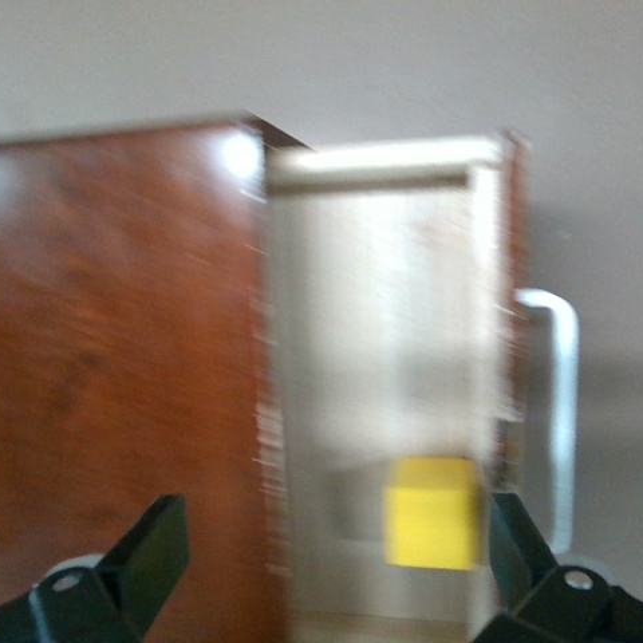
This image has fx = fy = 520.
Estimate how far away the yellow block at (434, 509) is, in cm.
27.4
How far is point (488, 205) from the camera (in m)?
0.254
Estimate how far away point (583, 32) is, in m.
0.391
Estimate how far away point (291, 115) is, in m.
0.447
